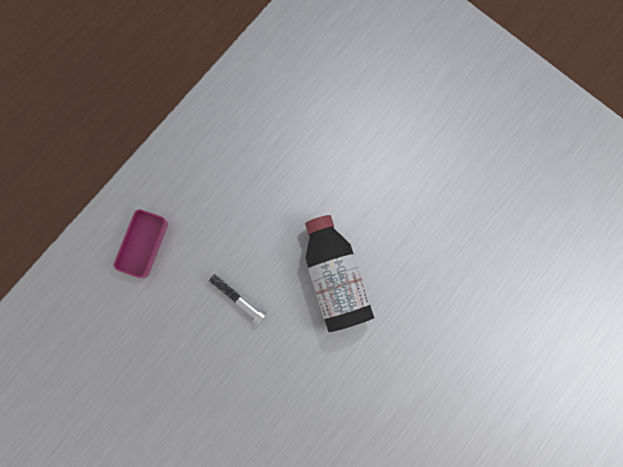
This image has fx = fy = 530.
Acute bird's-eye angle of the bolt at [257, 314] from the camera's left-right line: 39 degrees
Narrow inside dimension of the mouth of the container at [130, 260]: 3.2 centimeters
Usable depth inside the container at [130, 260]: 1.3 centimeters
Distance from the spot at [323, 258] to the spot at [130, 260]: 21.5 centimeters
